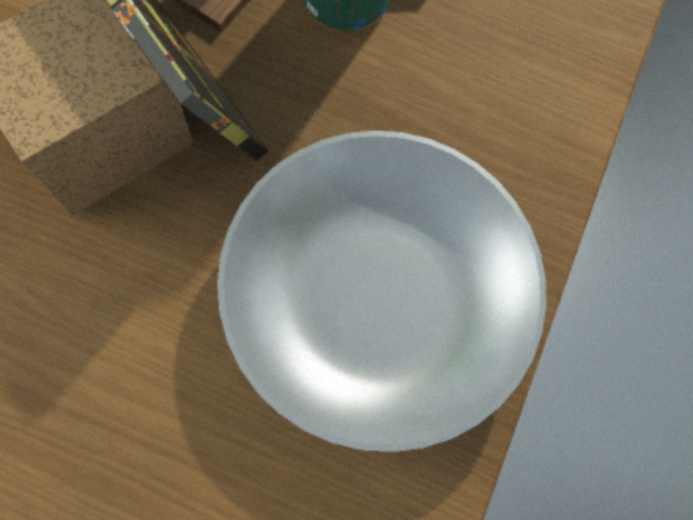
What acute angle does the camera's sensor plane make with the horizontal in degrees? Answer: ~17 deg.
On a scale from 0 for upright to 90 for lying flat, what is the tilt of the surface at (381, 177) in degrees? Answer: ~53 deg.
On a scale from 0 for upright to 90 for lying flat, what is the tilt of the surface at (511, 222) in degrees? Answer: ~38 deg.
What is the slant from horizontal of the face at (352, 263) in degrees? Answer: ~0 deg.
